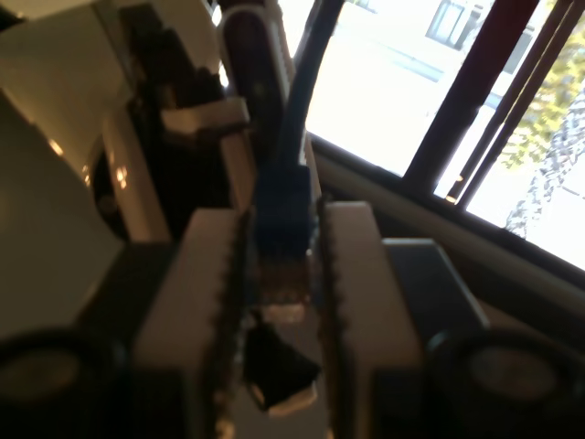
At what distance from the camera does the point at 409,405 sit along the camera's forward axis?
0.07m

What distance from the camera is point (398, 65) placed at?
2.10 meters

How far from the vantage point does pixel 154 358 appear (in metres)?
0.07

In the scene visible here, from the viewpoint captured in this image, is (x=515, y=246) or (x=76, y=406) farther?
(x=515, y=246)

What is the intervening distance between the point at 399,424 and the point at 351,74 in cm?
210.9

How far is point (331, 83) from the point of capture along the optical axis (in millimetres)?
2079

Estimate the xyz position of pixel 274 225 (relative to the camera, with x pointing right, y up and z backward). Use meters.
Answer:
(-0.003, 0.000, -0.110)

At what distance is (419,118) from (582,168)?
790 millimetres

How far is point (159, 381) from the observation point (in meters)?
0.07

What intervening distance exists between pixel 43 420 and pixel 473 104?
7.050ft

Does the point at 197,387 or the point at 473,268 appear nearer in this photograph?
the point at 197,387

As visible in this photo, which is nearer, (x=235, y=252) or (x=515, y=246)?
(x=235, y=252)

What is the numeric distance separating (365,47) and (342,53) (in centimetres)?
9.1

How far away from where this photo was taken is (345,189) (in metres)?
1.95

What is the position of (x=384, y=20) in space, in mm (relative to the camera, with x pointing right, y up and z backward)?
(359, 773, -2138)

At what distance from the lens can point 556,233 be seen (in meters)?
2.26

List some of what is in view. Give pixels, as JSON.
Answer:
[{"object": "cable", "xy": [305, 74]}]

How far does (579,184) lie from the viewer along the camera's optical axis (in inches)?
91.04
